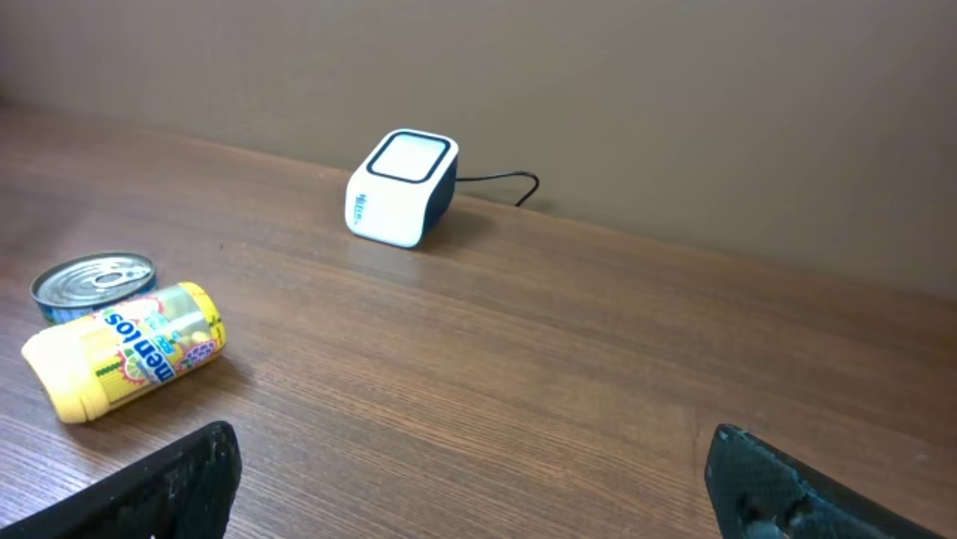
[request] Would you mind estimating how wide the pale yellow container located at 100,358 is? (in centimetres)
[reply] Width-wise, the pale yellow container located at 100,358 comes in at 5.4 cm.
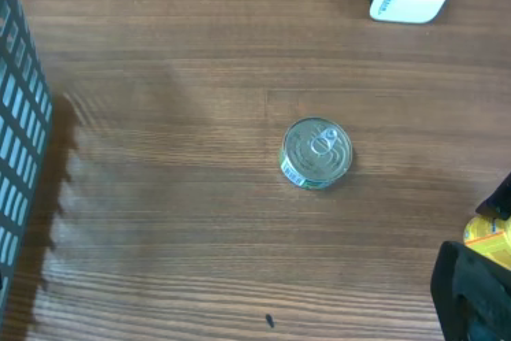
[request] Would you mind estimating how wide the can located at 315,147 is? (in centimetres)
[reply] Width-wise, the can located at 315,147 comes in at 7.6 cm.
